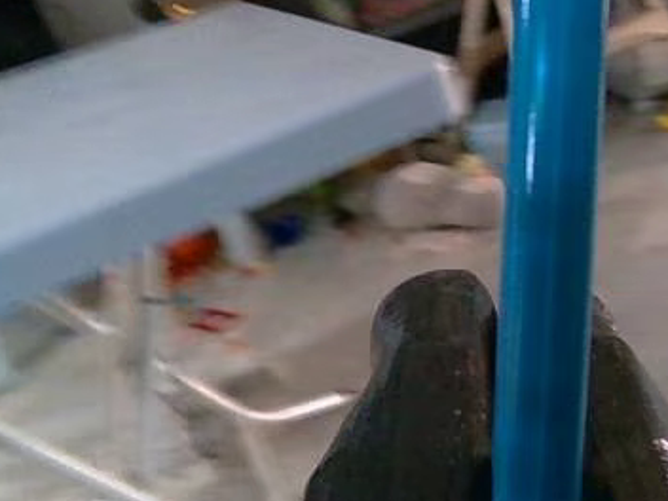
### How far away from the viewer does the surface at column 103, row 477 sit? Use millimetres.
811

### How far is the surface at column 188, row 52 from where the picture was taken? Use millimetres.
907

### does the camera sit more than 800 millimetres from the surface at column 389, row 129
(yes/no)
No

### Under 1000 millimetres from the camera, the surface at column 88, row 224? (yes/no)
Yes

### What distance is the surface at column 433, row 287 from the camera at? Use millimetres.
86

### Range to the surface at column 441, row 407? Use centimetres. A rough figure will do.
7

